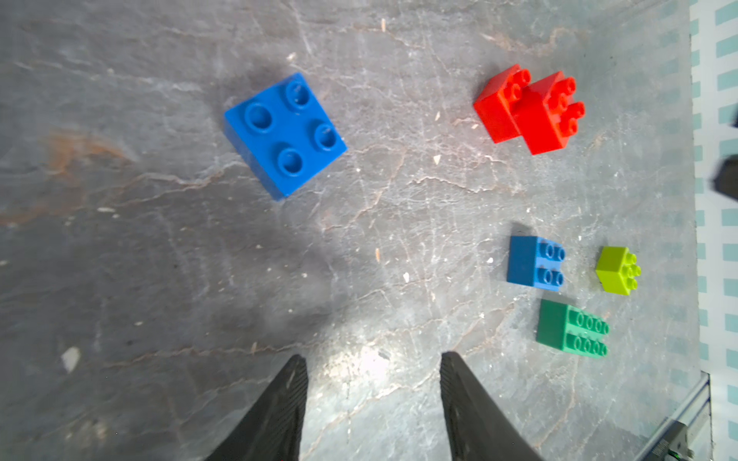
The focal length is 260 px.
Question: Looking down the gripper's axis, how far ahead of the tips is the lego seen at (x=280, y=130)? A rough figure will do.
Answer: 3cm.

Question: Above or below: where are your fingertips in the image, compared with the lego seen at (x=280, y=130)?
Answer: The fingertips appear below the lego seen at (x=280, y=130) in the image.

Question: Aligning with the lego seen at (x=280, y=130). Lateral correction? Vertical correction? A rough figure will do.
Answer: Move 3cm to the left and 7cm up to align with the lego seen at (x=280, y=130).

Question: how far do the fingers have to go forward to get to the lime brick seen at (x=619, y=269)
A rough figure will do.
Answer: 13cm from the fingertips.

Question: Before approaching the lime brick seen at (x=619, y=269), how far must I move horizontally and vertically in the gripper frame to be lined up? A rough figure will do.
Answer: The sideways and vertical offset from the gripper's axis to the lime brick seen at (x=619, y=269) is 23cm to the right and 6cm down.

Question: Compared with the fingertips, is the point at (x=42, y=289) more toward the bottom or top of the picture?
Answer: The point at (x=42, y=289) is closer to the top edge than the fingertips.

